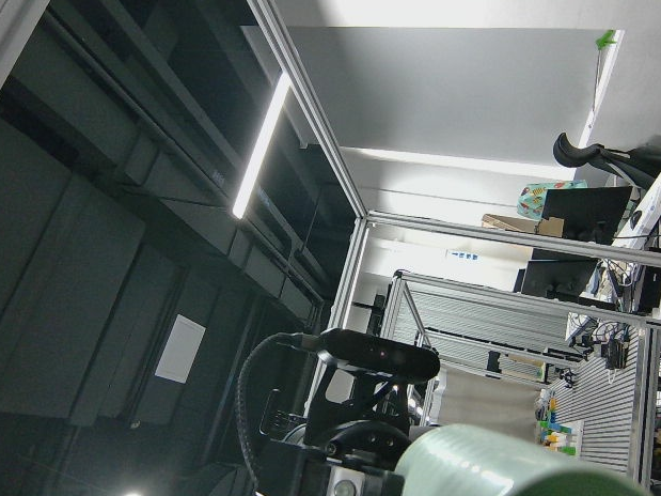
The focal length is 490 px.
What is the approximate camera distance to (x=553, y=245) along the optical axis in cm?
136.3

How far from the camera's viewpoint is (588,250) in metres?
1.338

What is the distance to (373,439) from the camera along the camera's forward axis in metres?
0.324

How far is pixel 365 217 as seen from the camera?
1.535 m

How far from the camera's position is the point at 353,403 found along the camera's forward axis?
1.272 feet

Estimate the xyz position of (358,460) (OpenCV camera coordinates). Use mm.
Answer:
(14, 105, 243)

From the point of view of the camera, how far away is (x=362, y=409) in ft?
1.265

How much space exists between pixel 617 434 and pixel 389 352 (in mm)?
1512

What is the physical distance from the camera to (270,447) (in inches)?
11.10

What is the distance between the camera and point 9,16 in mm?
487

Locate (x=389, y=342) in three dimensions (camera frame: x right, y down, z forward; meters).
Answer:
(0.045, 0.073, 0.378)

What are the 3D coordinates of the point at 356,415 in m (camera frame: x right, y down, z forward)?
(0.020, 0.129, 0.379)

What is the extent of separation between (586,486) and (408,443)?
0.193 meters

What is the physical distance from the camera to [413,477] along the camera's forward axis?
21.0 centimetres

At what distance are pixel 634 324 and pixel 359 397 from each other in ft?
4.694
